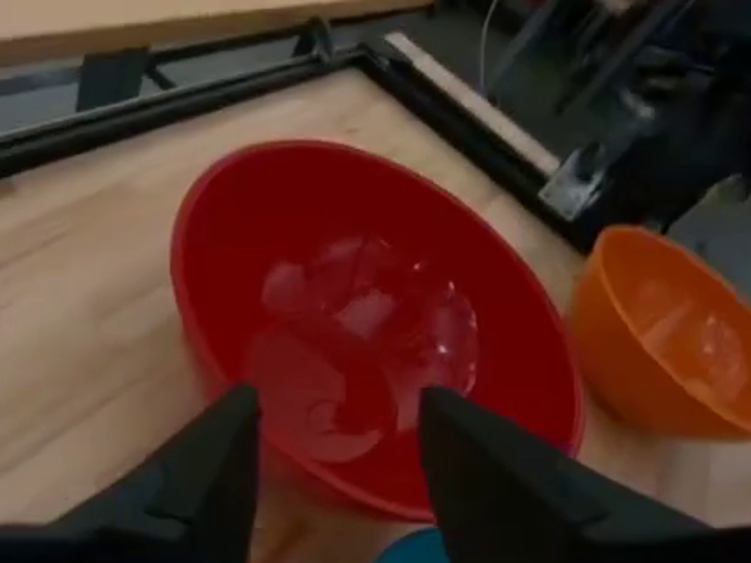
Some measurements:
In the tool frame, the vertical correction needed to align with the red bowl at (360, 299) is 3.0 inches down.
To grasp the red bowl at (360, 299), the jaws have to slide right.
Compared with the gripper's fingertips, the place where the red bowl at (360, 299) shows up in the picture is higher.
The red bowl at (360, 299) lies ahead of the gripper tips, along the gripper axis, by 11.8 inches.
